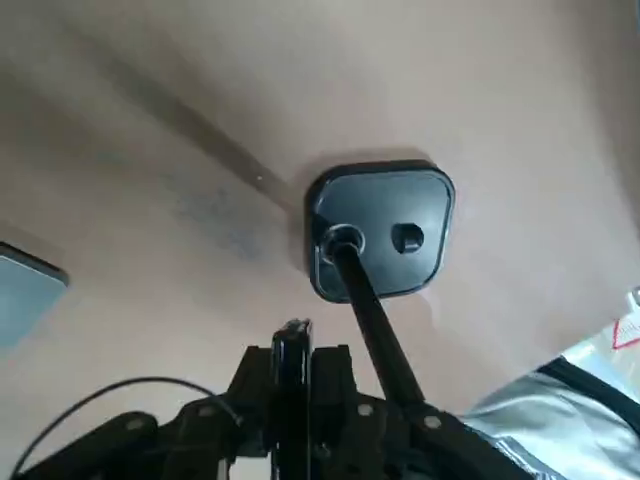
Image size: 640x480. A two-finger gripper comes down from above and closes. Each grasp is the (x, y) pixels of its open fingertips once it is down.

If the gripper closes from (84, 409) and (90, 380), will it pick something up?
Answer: No

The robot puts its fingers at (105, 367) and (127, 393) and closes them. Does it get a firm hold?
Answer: Yes

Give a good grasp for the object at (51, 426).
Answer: [[85, 384], [104, 399]]

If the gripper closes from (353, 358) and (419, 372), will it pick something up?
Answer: Yes

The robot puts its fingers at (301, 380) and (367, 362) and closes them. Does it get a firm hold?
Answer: No

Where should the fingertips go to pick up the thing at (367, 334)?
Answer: [[357, 370], [419, 360]]

